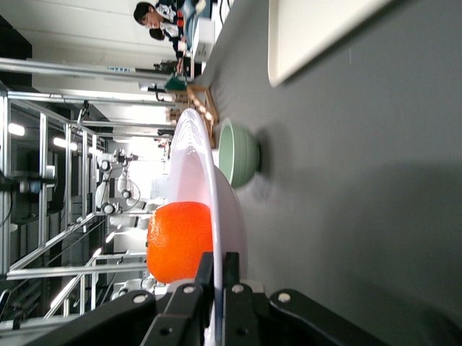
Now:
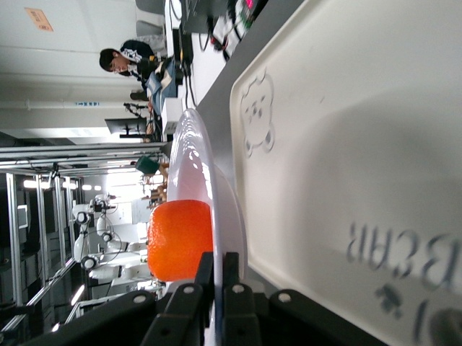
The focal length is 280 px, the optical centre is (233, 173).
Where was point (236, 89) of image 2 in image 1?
out of view
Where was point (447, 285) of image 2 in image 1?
out of view
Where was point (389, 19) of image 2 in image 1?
out of view
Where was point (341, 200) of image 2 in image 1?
out of view
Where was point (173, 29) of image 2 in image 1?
out of view
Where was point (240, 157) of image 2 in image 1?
out of view
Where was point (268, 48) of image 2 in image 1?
out of view
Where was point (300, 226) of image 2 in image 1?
out of view
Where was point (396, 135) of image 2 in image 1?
out of view
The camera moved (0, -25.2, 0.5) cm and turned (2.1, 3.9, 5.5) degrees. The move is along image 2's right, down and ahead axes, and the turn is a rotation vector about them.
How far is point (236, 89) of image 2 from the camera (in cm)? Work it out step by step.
In image 1: out of view, so can't triangulate
Estimated depth ≈ 42.3 cm
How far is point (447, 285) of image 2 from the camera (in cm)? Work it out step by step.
In image 1: out of view, so can't triangulate
Estimated depth ≈ 14.7 cm
